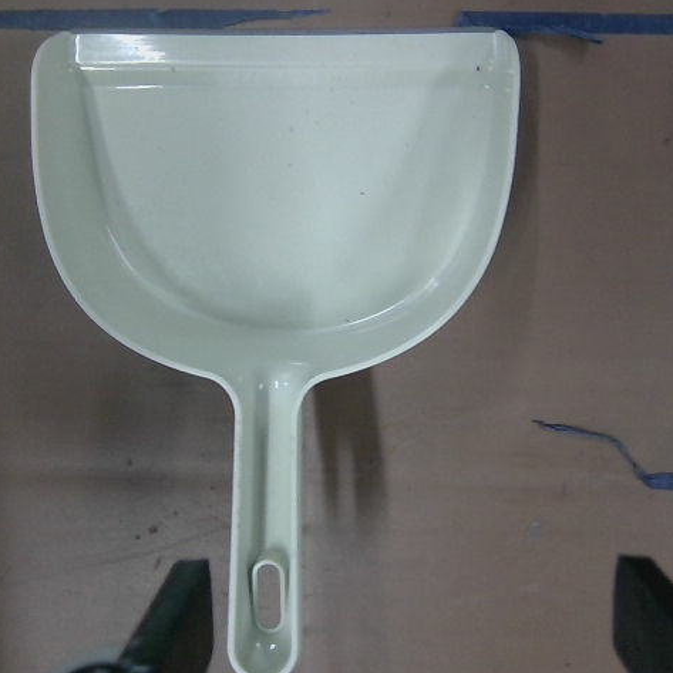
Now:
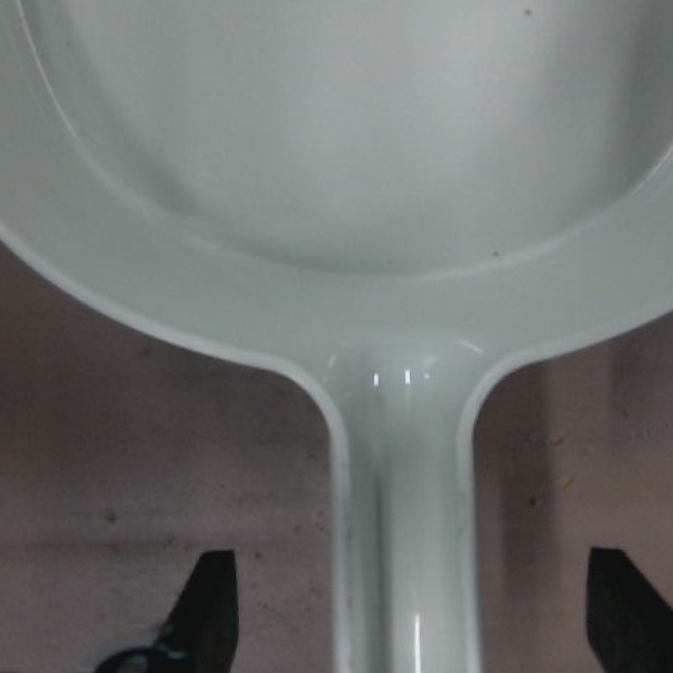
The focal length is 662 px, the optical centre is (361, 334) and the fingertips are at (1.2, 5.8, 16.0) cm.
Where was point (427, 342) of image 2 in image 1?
[288, 369]
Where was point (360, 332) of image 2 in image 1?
[258, 363]
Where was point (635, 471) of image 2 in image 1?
[430, 446]
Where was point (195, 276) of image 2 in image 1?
[180, 330]
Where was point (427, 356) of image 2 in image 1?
[286, 373]
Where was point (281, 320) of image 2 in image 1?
[221, 356]
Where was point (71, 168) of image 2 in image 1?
[117, 270]
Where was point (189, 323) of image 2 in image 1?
[175, 357]
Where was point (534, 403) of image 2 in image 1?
[369, 404]
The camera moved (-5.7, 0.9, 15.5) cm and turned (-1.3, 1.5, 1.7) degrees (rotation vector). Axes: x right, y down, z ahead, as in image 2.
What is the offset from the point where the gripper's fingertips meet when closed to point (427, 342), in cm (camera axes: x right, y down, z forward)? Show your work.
Match in image 1: (288, 369)
Lens distortion: small
Without the rotation = (288, 369) rotated by (1.3, -1.5, -1.7) degrees = (271, 356)
Disparity in x = 271 - 427 = -156 px
Pixels from centre = 271 - 361 = -90 px
Depth = (focal length · move right - pixels from centre · move ahead) / disparity = (662 · (-5.7) - (-90) · 15.5) / (-156) = (-3773.4 - (-1395)) / (-156) = -2378.4 / (-156) = 15.2 cm
Right of the camera = (x - centre x) · depth / focal length = (427 - 361) · 15.2 / 662 = 1.5 cm
Down from the camera = (y - centre y) · depth / focal length = (342 - 334) · 15.2 / 662 = 0.2 cm
From the fingertips = (right, down, depth) - fingertips = (1.5, 0.2, 15.2) - (1.2, 5.8, 16.0) = (0.3, -5.6, -0.8) cm
Between the fingers? no
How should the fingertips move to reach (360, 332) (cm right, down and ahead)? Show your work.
Match in image 1: (258, 363)
Lens distortion: small
Without the rotation = (258, 363) rotated by (1.3, -1.5, -1.7) degrees = (241, 351)
Disparity in x = 241 - 360 = -119 px
Pixels from centre = 241 - 361 = -120 px
Depth = (focal length · move right - pixels from centre · move ahead) / disparity = (662 · (-5.7) - (-120) · 15.5) / (-119) = (-3773.4 - (-1860)) / (-119) = -1913.4 / (-119) = 16.1 cm
Right of the camera = (x - centre x) · depth / focal length = (360 - 361) · 16.1 / 662 = 0.0 cm
Down from the camera = (y - centre y) · depth / focal length = (332 - 334) · 16.1 / 662 = 0.0 cm
From the fingertips = (right, down, depth) - fingertips = (0.0, 0.0, 16.1) - (1.2, 5.8, 16.0) = (-1.2, -5.8, 0.1) cm
Between the fingers? no
